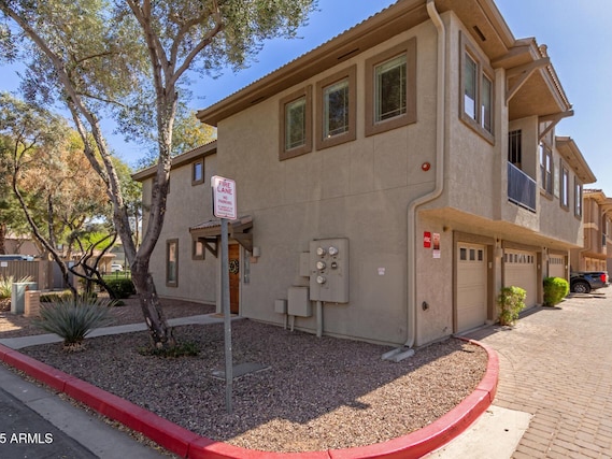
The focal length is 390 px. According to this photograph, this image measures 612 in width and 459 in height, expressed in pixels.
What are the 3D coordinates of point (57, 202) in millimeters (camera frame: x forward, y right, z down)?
(15678, -9765, -1056)

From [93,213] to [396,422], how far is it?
16.2 metres

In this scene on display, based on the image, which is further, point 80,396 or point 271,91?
point 271,91

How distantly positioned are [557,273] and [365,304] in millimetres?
16488

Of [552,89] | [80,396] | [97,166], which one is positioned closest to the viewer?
[80,396]

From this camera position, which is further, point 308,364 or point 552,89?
point 552,89

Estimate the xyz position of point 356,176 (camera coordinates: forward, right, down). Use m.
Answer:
(8.29, 1.09, -1.13)

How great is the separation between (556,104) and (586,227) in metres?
18.7

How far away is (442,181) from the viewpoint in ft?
22.3

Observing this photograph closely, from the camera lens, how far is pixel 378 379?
5500 millimetres

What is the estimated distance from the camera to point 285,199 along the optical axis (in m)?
9.87

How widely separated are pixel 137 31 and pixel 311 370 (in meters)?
8.05

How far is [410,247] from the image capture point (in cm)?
719

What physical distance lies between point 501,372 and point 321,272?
397 cm

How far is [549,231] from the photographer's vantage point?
42.2ft

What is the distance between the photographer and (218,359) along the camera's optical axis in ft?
21.8

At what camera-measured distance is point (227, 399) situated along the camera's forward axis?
4.35 metres

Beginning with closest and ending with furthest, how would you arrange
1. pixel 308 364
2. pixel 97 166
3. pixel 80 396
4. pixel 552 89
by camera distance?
pixel 80 396, pixel 308 364, pixel 97 166, pixel 552 89

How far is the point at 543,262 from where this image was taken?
51.8 feet

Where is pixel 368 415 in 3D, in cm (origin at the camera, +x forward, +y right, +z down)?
(425, 69, 205)

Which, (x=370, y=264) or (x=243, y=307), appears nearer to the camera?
(x=370, y=264)

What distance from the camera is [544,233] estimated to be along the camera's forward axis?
12302 millimetres

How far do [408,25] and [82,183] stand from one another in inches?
564
